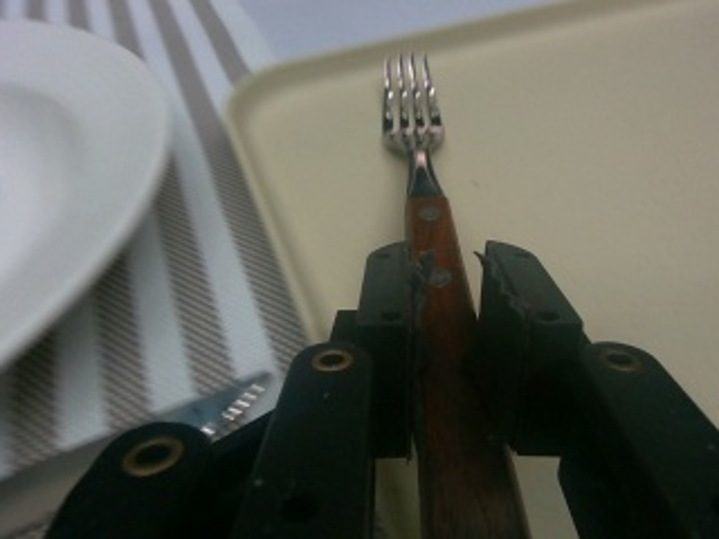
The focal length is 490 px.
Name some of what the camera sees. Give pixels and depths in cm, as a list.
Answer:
- fork (412, 111): 19.6 cm

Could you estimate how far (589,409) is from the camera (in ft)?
0.208

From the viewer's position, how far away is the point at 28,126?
190 mm

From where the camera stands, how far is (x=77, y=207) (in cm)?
15.6

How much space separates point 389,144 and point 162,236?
0.291 feet

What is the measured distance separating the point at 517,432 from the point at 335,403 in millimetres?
33

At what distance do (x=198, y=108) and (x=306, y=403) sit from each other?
0.190 meters

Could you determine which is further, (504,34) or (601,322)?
(504,34)

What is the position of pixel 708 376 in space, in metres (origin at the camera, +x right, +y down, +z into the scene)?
(0.095, 0.029, 0.124)

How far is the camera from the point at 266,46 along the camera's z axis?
0.836 ft

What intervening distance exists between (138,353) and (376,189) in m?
0.093

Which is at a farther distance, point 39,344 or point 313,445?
point 39,344

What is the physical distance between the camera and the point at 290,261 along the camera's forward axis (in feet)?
0.497

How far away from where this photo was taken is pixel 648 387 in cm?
6.3

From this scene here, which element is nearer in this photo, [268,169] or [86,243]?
[86,243]

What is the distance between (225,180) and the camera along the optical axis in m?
0.189

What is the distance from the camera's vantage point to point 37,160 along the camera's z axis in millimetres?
186

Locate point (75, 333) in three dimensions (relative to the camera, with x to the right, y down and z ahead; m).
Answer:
(-0.083, 0.019, 0.150)
